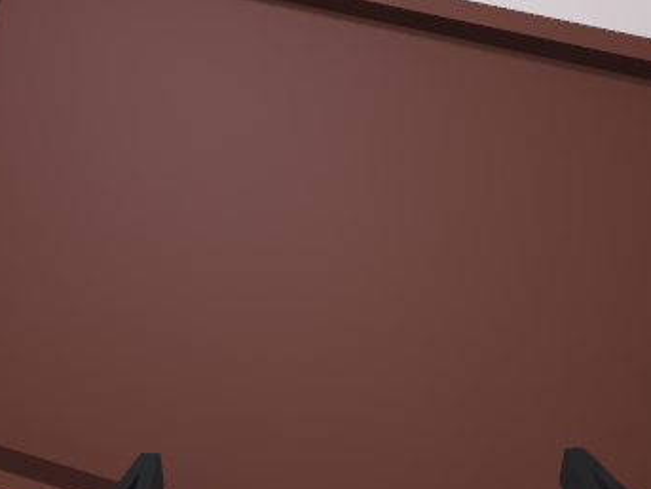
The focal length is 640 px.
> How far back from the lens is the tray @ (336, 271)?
0.226m
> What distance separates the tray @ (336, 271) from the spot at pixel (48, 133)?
0.118m
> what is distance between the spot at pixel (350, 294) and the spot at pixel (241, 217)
0.047m
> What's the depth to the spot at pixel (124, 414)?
0.230m
